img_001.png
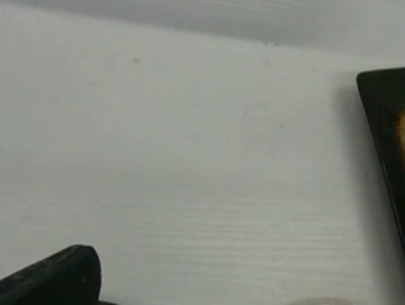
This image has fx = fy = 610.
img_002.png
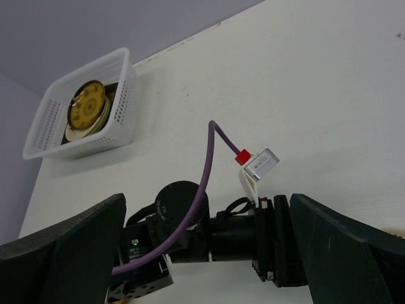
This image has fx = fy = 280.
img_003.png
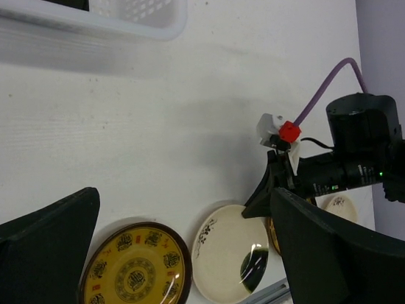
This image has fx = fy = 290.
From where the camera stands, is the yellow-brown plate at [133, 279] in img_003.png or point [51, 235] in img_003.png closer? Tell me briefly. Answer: Point [51, 235] in img_003.png, by the look of it.
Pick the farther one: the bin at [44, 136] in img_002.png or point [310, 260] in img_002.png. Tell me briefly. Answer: The bin at [44, 136] in img_002.png, it's more distant.
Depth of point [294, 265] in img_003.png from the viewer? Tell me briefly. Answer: About 11.5 centimetres.
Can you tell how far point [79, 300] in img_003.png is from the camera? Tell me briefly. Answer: About 30.6 centimetres.
